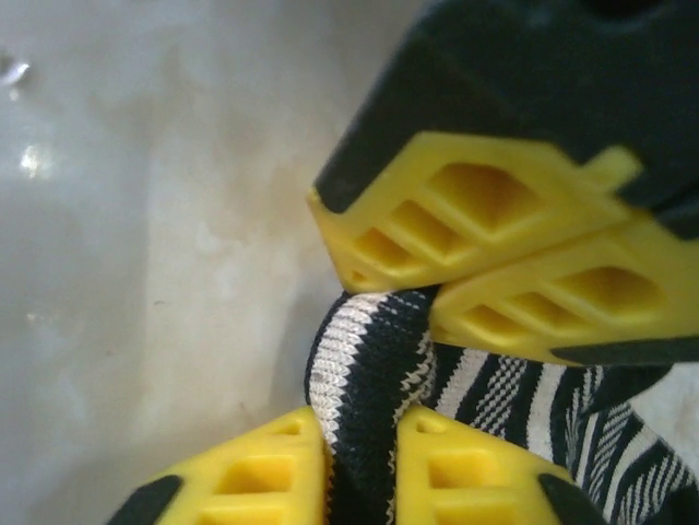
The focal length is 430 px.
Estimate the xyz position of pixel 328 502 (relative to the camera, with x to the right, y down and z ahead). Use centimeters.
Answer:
(-0.4, 4.2, 7.6)

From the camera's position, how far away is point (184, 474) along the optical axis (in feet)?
0.20

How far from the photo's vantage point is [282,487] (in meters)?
0.07

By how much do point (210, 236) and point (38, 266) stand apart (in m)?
0.03

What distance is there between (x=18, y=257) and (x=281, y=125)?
5.3 cm

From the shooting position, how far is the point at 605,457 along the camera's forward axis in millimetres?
180

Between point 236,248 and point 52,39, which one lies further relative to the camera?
point 236,248

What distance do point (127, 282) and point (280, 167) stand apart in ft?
0.12

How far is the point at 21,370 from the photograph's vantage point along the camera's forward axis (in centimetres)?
6.4

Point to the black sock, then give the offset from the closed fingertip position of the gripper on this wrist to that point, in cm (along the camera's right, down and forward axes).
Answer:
(366, 372), offset (0.2, -1.7, -1.7)

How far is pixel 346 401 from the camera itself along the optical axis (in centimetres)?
7.7

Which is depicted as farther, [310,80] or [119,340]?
[310,80]

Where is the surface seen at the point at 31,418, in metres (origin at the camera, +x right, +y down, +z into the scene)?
(-0.048, 0.023, 0.065)

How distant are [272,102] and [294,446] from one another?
0.219 feet

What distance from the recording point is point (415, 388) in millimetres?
82

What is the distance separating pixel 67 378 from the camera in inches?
2.65

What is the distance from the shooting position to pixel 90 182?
0.07 meters
